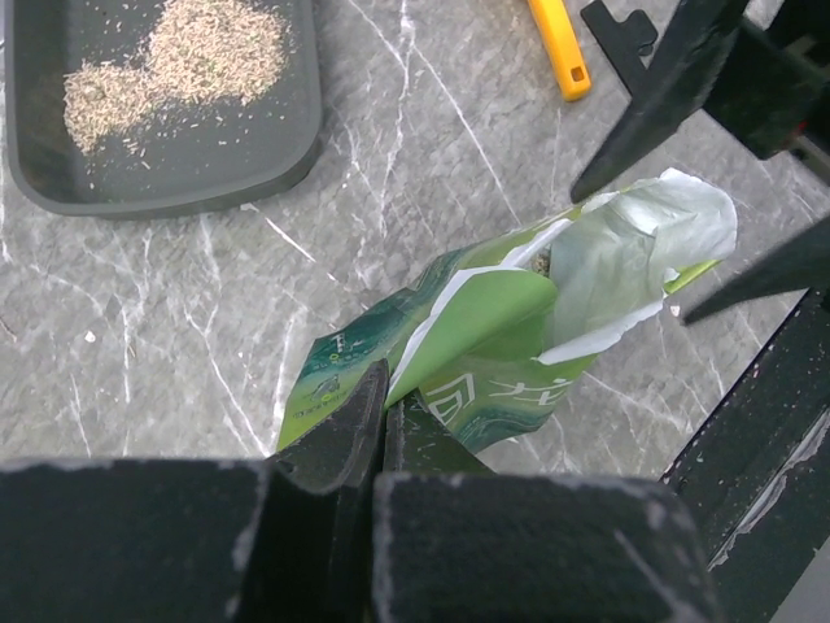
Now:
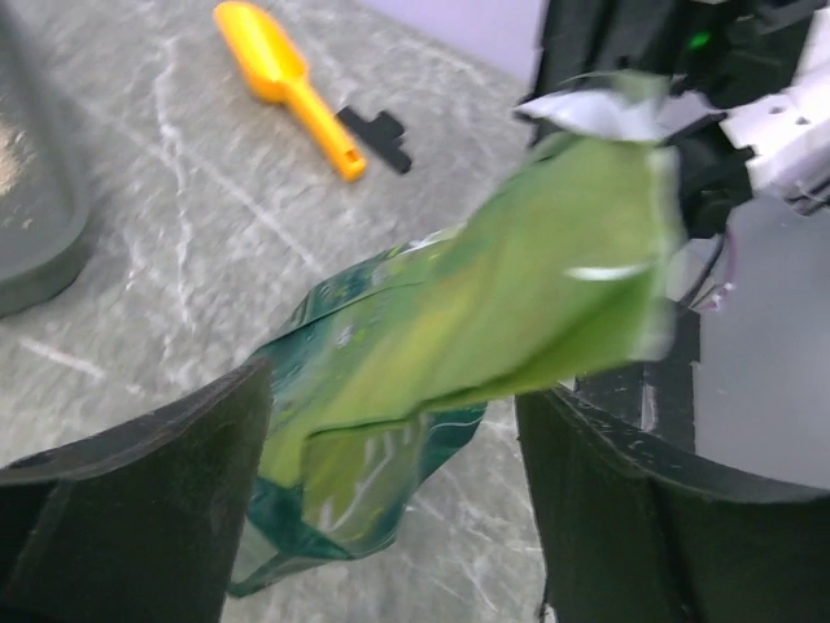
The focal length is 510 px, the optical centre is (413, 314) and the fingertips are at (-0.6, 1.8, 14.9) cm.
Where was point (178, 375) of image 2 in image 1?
[364, 274]
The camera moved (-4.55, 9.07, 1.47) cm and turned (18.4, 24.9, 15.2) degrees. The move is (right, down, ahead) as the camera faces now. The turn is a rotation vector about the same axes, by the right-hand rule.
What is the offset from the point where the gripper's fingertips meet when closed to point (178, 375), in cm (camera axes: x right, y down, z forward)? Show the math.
Match in image 1: (364, 274)
Lens distortion: small
Corrected for the turn = (364, 274) rotated by (-18.4, -24.9, -15.2) degrees = (122, 500)
Shift in y = 500 - 375 = 125 px
Pixels from centre = 500 - 314 = 186 px
Depth = (focal length × move down - pixels from centre × move ahead) / shift = (510 × 9.07 - 186 × 1.47) / 125 = (4625.7 - 273.42) / 125 = 4352.28 / 125 = 34.8 cm
Right of the camera = (x - centre x) × depth / focal length = (178 - 413) × 34.8 / 510 = -16.0 cm
Down from the camera = (y - centre y) × depth / focal length = (375 - 314) × 34.8 / 510 = 4.2 cm
Offset = (right, down, depth) - fingertips = (-16.0, 4.2, 34.8) - (-0.6, 1.8, 14.9) = (-15.4, 2.4, 19.9) cm
If I closed now, would that point be between the fingertips? no
